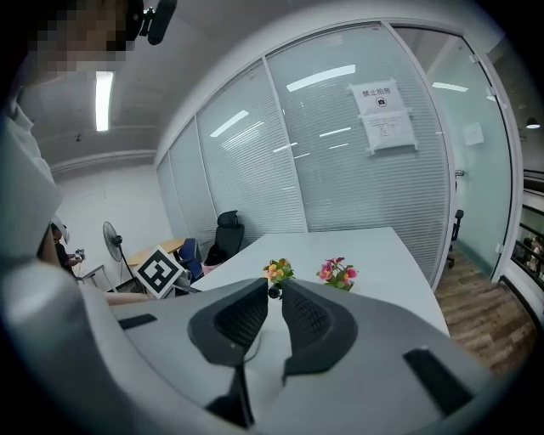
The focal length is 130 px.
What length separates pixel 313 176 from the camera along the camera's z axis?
873 mm

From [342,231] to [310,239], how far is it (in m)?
0.228

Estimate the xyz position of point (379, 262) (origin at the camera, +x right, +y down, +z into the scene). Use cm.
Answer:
(42.9, 19.2, 43.1)

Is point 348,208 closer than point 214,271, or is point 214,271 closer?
point 214,271

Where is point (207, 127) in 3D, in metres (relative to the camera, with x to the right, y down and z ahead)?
(-0.787, -1.031, 1.213)

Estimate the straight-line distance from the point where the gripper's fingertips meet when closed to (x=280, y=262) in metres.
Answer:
0.325

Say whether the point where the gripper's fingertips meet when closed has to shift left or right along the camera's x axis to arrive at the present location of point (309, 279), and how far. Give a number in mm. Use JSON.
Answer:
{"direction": "right", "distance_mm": 144}

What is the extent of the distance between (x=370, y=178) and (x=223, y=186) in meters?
1.319

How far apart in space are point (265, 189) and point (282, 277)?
2.712 ft

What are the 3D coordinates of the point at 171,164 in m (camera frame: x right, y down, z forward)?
(-1.893, -0.950, 1.857)

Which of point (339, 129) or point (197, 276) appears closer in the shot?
point (339, 129)

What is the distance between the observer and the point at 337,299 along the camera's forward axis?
2.44 inches

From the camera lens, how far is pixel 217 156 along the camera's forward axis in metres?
1.249

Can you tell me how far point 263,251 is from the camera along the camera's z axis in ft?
2.709

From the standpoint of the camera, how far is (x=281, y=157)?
930 mm

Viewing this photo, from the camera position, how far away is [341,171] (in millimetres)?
774

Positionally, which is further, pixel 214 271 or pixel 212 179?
pixel 212 179

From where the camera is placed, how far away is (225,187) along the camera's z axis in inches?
51.33

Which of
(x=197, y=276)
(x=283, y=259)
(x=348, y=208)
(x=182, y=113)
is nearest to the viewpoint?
(x=283, y=259)

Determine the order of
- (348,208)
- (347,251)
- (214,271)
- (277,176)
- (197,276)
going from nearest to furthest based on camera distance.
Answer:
(347,251) → (214,271) → (348,208) → (277,176) → (197,276)

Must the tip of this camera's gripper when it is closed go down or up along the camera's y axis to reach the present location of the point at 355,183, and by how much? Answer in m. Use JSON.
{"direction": "up", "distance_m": 0.274}

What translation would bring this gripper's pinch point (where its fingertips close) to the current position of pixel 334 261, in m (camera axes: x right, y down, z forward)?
(0.178, 0.077, 0.239)

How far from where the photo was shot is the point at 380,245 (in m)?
0.541

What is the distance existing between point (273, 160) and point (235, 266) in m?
0.815

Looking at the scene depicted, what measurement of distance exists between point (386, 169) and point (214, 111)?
1.693 m

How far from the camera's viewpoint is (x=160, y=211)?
245.7 centimetres

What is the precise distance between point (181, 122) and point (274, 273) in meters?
2.358
